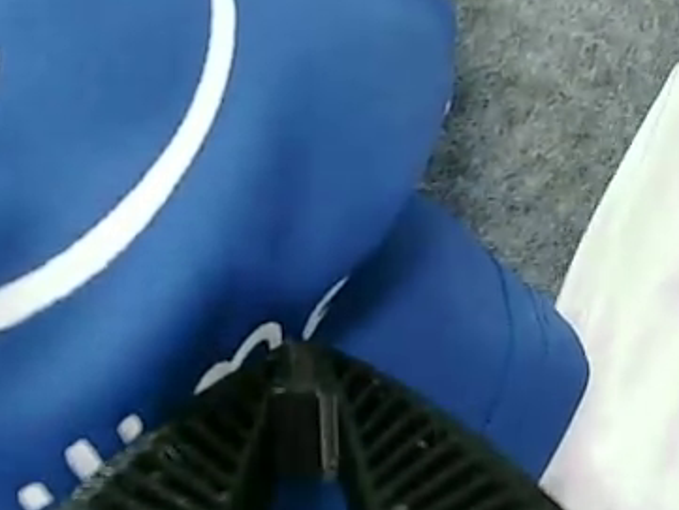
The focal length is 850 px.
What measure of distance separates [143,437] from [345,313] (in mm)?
39

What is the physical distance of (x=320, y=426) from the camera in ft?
0.376

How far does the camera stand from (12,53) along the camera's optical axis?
0.105 m

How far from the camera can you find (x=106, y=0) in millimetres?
110

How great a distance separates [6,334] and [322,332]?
4.7 centimetres

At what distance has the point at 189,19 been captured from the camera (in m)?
0.113

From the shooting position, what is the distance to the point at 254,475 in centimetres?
10.5

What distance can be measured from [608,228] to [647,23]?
0.043 meters

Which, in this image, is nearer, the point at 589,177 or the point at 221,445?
the point at 221,445

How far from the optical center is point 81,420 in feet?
0.339

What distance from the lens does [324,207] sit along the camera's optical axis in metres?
0.119

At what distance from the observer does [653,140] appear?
0.580ft

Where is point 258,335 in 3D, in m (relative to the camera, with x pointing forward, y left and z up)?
(0.119, 0.011, -0.011)

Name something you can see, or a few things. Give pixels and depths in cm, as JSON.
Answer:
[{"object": "printed blue shirt", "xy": [59, 160], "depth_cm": 10.5}]

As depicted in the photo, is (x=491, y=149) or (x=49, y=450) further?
(x=491, y=149)

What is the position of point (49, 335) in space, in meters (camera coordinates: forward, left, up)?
(0.102, 0.034, -0.009)

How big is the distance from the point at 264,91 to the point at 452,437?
5.1 centimetres
